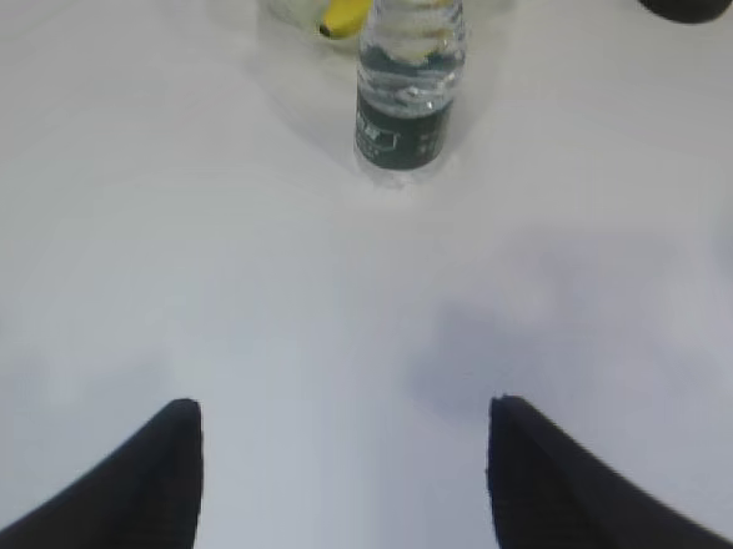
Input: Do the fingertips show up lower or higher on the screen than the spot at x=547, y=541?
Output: Higher
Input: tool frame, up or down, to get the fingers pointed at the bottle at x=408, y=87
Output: Up
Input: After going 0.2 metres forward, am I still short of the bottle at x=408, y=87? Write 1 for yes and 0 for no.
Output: 1
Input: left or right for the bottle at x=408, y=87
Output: Right
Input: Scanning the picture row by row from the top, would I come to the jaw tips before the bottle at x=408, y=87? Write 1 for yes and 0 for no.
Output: 0
